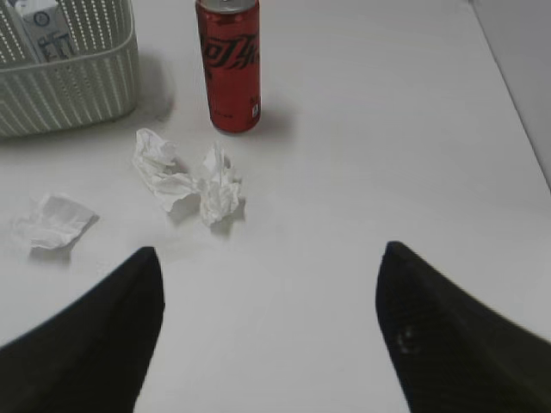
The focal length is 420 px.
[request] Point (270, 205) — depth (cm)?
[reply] 42.6 cm
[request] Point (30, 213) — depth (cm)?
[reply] 38.7 cm
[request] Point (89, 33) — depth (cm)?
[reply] 52.5 cm
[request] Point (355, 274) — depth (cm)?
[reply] 38.4 cm
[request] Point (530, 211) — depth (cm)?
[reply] 43.3 cm
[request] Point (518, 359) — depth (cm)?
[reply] 6.7 cm
